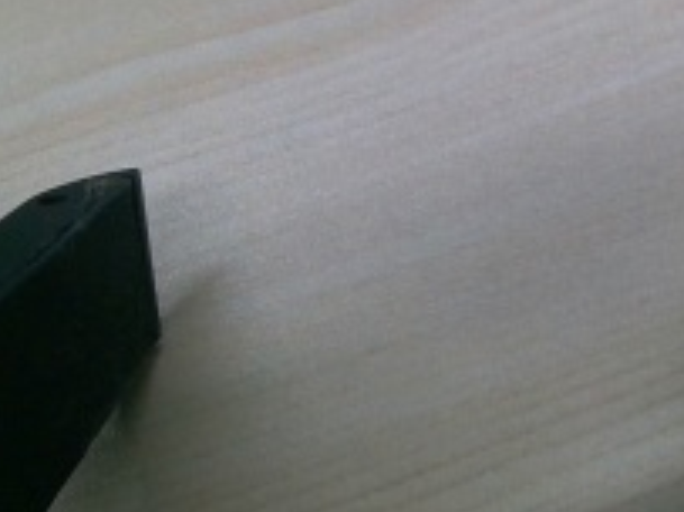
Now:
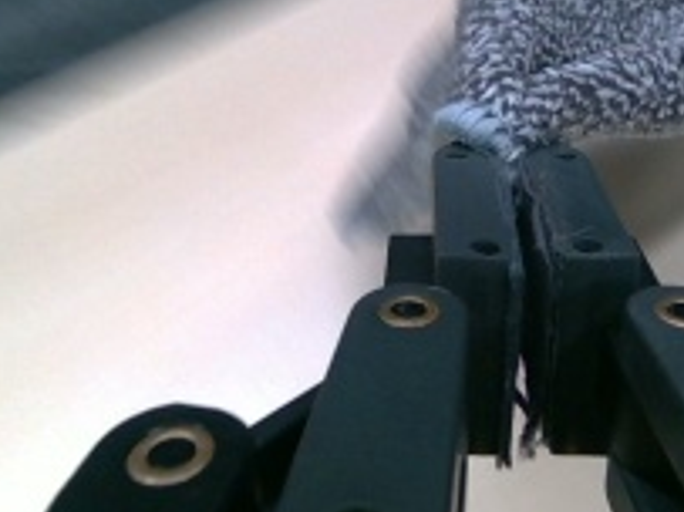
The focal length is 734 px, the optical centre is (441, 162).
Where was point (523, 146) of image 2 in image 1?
moved
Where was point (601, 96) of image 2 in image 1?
moved
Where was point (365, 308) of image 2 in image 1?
on the gripper
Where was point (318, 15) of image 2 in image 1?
out of view
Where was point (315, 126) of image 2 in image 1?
out of view
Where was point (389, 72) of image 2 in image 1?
out of view
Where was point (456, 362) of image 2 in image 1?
on the gripper
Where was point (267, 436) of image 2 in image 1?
on the gripper
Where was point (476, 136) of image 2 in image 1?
moved
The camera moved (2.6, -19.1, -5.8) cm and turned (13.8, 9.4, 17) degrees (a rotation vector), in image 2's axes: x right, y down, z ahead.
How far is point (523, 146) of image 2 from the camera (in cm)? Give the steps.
In image 1: it moved, so can't triangulate
Depth by eye ≈ 11.2 cm
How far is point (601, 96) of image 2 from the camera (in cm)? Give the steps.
In image 1: it moved, so can't triangulate
Depth by eye ≈ 12.0 cm
